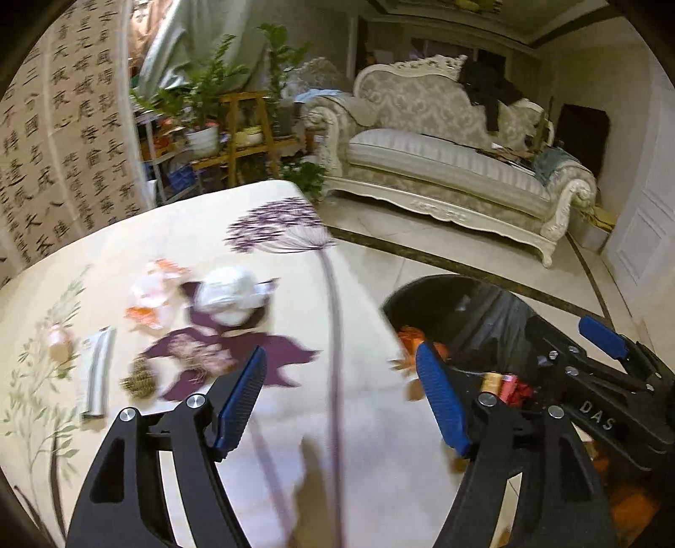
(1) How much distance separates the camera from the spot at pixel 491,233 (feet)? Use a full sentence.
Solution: The camera depth at the spot at pixel 491,233 is 4.9 feet.
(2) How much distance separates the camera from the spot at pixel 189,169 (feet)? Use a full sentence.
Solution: The camera depth at the spot at pixel 189,169 is 3.8 feet.
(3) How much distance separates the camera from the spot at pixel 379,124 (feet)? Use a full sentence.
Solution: The camera depth at the spot at pixel 379,124 is 5.5 feet.
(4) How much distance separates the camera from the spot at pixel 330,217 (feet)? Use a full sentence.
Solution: The camera depth at the spot at pixel 330,217 is 5.0 feet.
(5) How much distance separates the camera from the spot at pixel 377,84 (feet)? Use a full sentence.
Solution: The camera depth at the spot at pixel 377,84 is 5.2 feet.
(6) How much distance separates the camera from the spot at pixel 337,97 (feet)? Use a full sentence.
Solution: The camera depth at the spot at pixel 337,97 is 4.2 feet.
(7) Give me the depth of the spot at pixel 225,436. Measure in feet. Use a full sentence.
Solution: The estimated depth of the spot at pixel 225,436 from the camera is 0.2 feet.
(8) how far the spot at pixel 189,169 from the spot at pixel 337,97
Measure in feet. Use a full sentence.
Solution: From the spot at pixel 189,169 to the spot at pixel 337,97 it is 3.2 feet.
